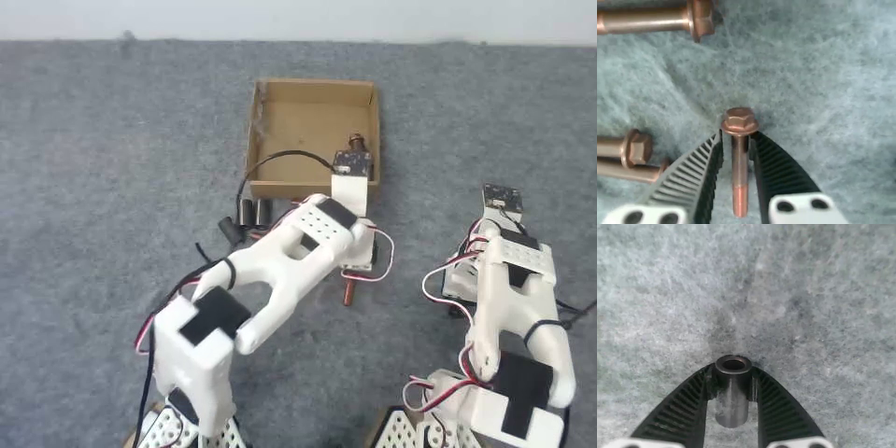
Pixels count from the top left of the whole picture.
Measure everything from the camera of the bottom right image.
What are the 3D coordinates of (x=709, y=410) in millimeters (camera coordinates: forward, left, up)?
(137, 22, -45)

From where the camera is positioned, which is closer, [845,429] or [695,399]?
[695,399]

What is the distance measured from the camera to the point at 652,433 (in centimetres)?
7.9

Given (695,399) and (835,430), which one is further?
(835,430)

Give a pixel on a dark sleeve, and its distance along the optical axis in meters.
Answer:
[731,396], 0.112 meters

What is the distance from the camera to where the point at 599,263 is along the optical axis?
0.105m

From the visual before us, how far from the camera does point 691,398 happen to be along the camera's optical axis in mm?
101

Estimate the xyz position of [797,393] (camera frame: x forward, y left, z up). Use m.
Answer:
(0.132, -0.029, -0.033)

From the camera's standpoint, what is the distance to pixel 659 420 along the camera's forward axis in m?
0.086

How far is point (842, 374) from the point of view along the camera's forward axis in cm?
12.6

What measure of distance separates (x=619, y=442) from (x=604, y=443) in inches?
4.21

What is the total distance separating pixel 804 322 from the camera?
11.4 centimetres

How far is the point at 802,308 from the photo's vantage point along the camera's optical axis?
11.1 cm

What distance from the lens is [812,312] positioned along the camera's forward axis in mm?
112

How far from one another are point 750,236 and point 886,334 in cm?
8.2

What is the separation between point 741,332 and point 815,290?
0.041 metres

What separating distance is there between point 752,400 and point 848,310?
65 mm
